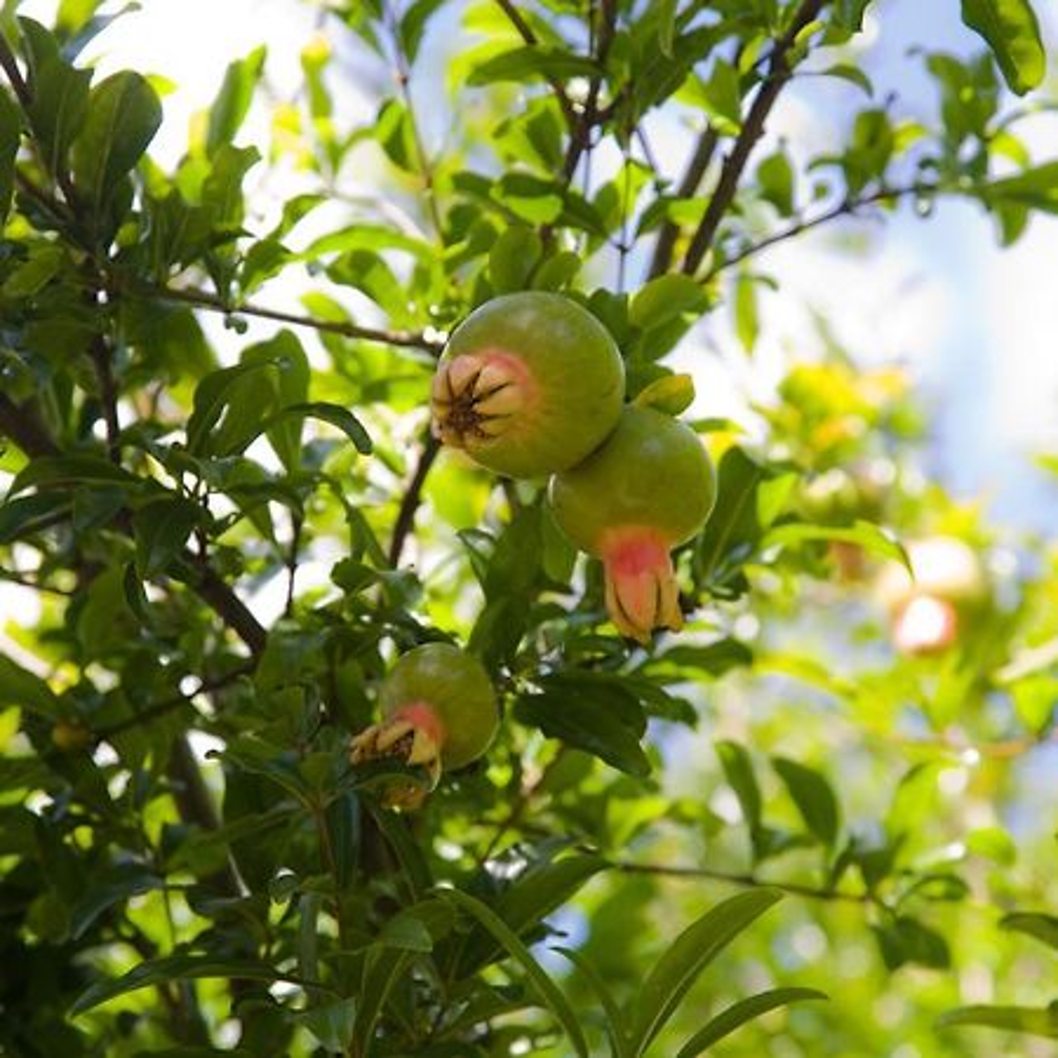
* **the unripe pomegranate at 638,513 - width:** 2.2 inches.
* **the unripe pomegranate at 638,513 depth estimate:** 34.5 inches.
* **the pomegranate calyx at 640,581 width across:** 1.0 inches.
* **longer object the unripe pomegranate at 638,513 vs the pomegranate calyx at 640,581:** The unripe pomegranate.
